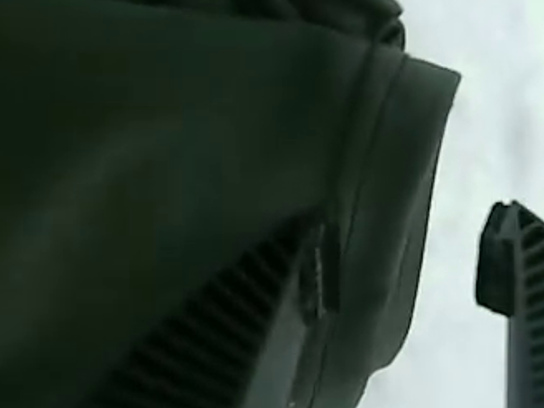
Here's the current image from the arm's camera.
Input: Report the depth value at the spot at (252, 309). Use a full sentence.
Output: The spot at (252, 309) appears at a camera distance of 11.0 centimetres.
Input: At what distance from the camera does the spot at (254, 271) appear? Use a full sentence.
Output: From the viewpoint of this photo, the spot at (254, 271) is 11.9 centimetres away.
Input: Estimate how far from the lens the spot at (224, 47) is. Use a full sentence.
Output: The camera is separated from the spot at (224, 47) by 14.2 centimetres.
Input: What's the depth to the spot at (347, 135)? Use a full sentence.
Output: The spot at (347, 135) sits 13.8 centimetres from the camera.
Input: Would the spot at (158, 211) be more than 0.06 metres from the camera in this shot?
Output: yes
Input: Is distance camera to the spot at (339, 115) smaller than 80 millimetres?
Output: no
